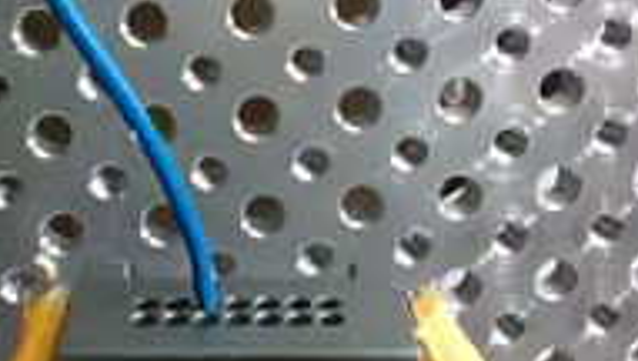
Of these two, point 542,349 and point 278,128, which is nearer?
point 278,128

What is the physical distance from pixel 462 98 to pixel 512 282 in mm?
40

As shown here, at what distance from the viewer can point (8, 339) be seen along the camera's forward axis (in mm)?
200

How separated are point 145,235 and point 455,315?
0.07m

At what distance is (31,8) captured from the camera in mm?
183

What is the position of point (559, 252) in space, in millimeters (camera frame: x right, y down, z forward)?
(50, 15, 215)

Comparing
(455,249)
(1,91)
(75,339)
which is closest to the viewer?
(75,339)

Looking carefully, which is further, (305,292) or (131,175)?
(131,175)

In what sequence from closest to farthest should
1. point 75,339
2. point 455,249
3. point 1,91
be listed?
point 75,339 → point 1,91 → point 455,249

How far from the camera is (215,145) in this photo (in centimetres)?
19.6

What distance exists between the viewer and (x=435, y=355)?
12.1 cm

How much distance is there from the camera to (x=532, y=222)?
21.2 cm

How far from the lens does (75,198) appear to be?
0.20 metres

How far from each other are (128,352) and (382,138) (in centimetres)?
10.0

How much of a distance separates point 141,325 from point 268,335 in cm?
1.6

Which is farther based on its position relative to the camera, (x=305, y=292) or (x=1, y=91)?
(x=1, y=91)

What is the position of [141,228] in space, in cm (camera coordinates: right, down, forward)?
(-3.5, 1.0, 19.9)

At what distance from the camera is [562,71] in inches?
8.17

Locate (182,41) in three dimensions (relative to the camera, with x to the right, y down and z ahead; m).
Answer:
(-0.026, -0.026, 0.190)

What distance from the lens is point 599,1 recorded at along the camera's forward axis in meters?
0.20

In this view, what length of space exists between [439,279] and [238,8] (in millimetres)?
70

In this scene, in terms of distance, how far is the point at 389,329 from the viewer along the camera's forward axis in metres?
0.12

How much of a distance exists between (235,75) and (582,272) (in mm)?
85
